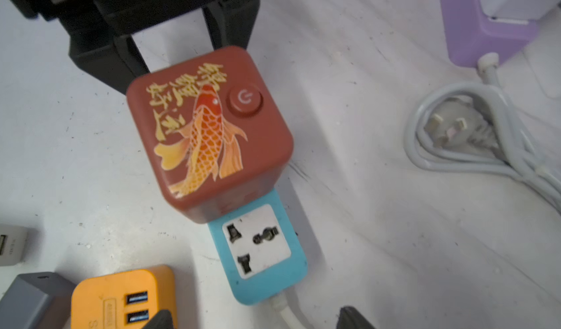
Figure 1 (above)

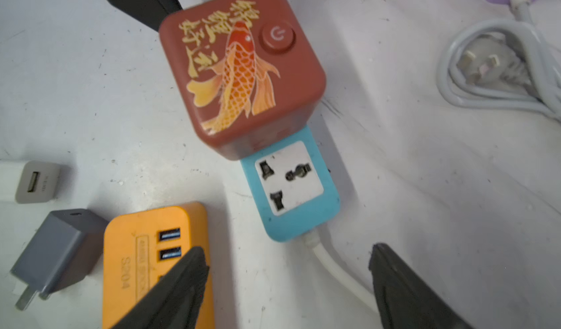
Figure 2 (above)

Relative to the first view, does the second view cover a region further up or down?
down

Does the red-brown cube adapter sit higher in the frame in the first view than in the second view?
no

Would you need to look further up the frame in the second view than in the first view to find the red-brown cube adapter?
yes

